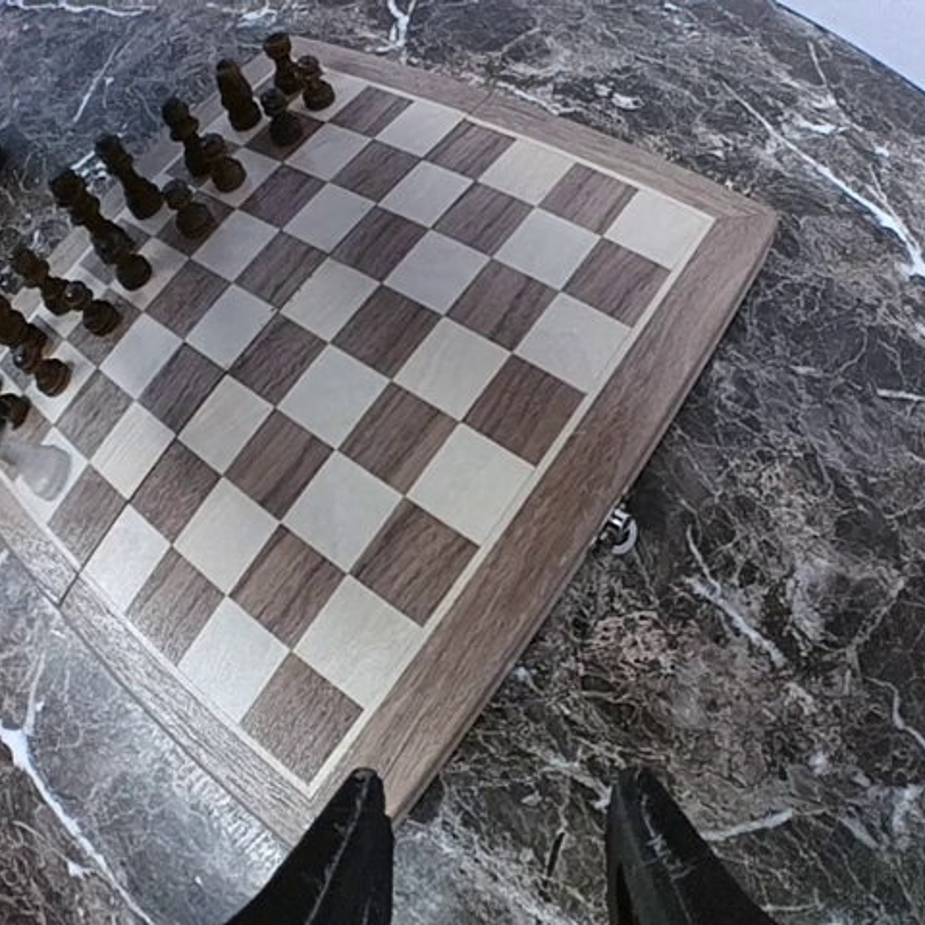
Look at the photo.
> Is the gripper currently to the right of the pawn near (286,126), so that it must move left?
Yes
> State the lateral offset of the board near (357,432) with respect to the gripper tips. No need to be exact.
Left: 5 cm
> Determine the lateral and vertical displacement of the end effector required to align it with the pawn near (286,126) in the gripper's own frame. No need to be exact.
Left: 10 cm, up: 11 cm
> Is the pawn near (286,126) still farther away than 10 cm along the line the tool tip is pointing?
Yes
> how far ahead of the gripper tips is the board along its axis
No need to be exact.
14 cm
